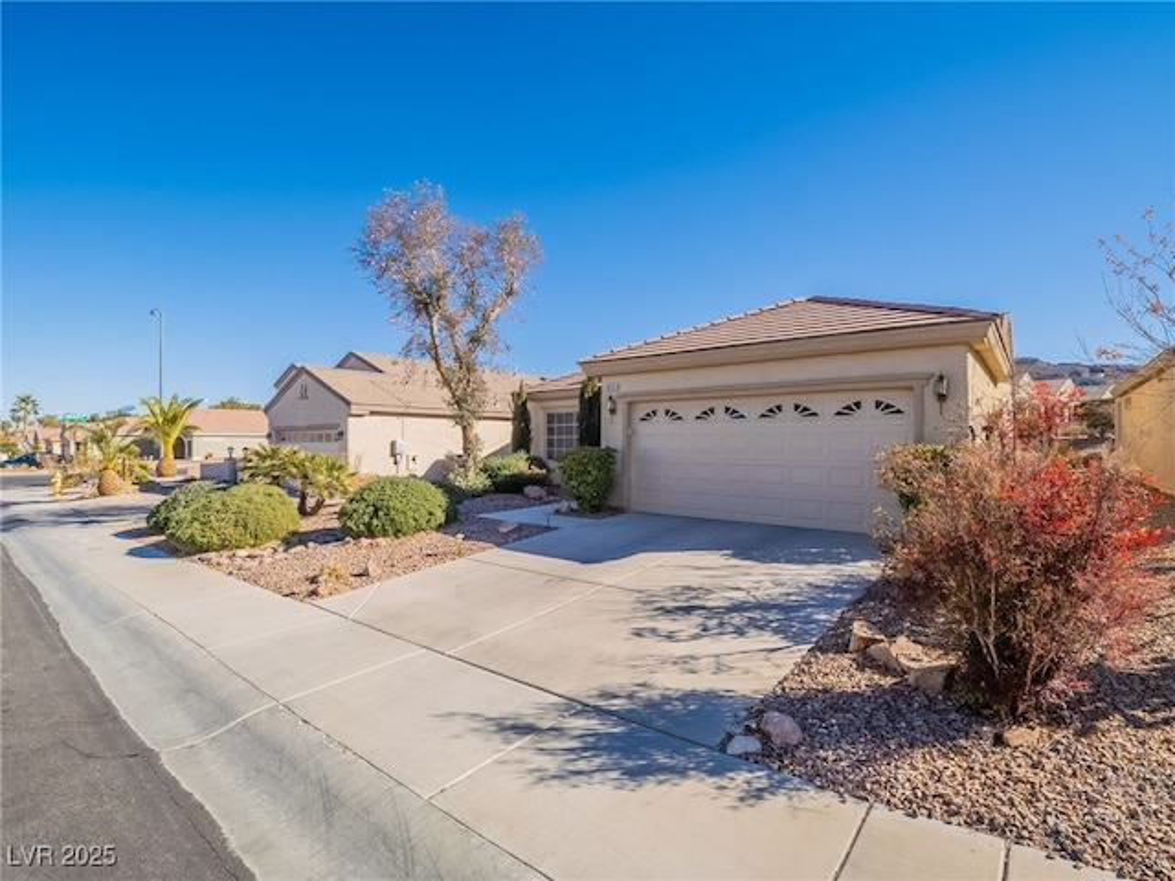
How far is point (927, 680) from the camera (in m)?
3.850
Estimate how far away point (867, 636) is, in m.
4.607
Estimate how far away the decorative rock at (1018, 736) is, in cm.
318.6
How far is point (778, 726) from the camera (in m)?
3.471
